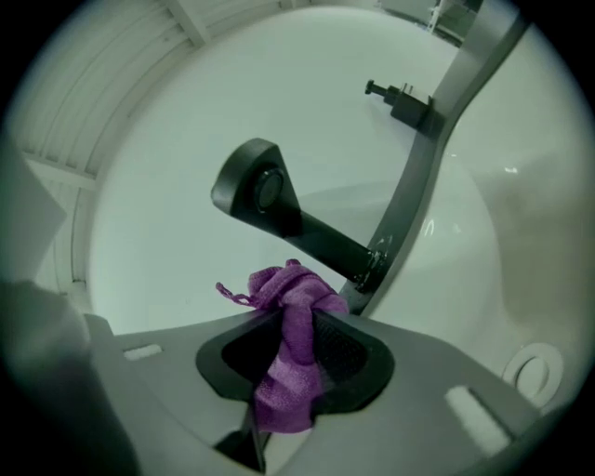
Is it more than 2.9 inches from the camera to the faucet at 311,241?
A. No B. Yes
B

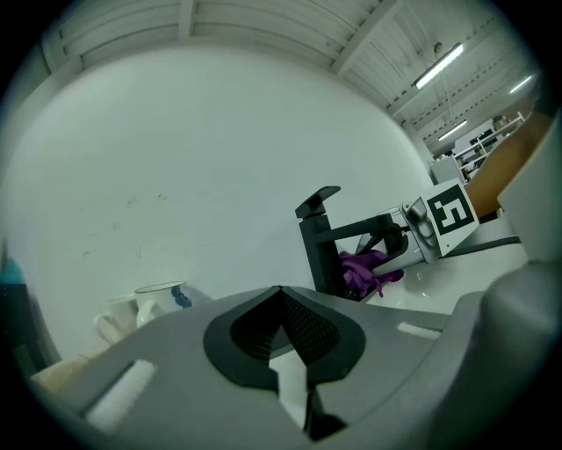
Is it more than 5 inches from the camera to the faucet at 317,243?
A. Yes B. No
A

